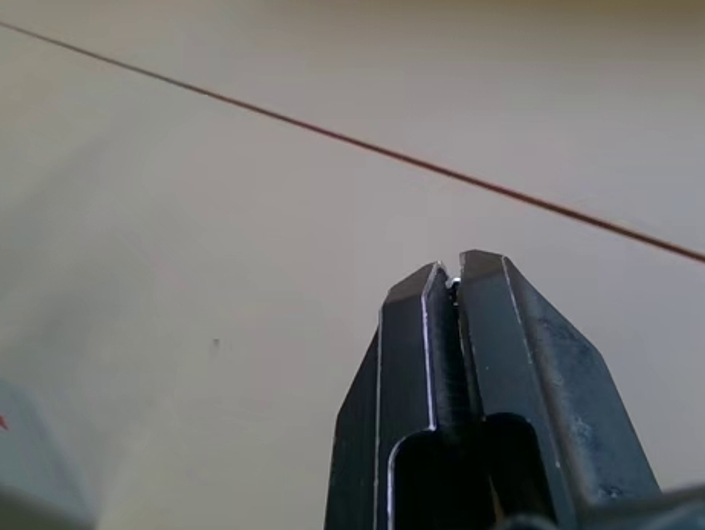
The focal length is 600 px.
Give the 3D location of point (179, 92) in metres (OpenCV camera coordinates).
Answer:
(-0.082, -0.082, 0.290)

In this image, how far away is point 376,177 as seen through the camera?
19.6 cm

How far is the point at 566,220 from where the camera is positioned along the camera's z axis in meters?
0.15

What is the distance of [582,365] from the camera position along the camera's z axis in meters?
0.07

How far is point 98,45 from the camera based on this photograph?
14.69 inches

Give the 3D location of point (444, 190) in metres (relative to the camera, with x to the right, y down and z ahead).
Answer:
(0.028, -0.023, 0.180)

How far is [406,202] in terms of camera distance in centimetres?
18.3

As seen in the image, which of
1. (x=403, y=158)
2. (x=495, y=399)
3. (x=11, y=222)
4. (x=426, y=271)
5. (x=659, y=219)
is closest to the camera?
(x=495, y=399)

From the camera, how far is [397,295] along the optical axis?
0.08m

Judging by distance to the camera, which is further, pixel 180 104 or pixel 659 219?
pixel 180 104

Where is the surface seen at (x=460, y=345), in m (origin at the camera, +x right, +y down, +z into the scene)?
(0.013, 0.010, 0.074)

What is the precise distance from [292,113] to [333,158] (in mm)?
41

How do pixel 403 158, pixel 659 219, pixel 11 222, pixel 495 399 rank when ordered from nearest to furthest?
pixel 495 399, pixel 659 219, pixel 403 158, pixel 11 222

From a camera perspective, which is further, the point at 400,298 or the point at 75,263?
the point at 75,263

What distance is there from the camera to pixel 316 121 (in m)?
0.23

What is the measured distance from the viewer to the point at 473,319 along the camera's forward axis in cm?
7.2

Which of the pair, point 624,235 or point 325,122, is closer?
point 624,235

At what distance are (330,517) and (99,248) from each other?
198 mm

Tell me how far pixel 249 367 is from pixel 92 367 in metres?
0.06

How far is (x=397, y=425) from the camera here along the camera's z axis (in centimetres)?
6.5

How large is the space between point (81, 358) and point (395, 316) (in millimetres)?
152

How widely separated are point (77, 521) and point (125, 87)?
0.23 meters

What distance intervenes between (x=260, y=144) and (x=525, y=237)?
0.396 feet
